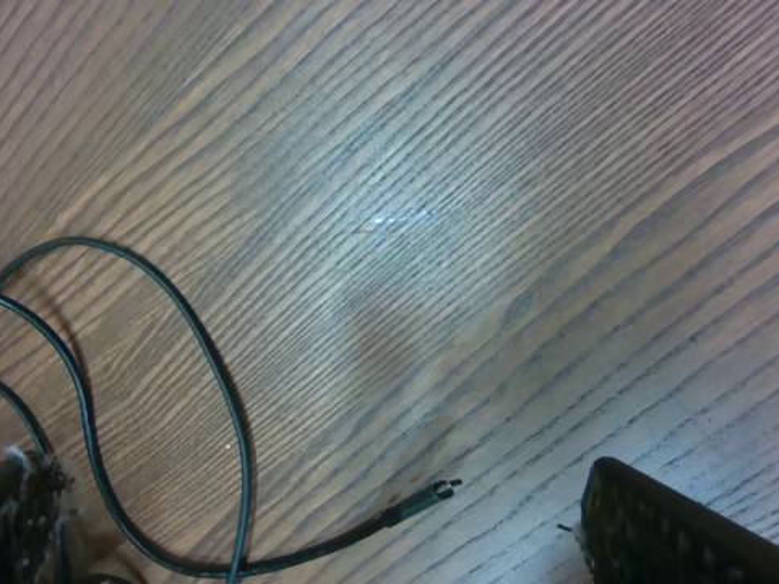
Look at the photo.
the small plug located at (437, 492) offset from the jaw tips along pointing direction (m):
0.093
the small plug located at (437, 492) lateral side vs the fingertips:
right
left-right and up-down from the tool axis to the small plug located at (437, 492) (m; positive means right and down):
[0.045, 0.097]
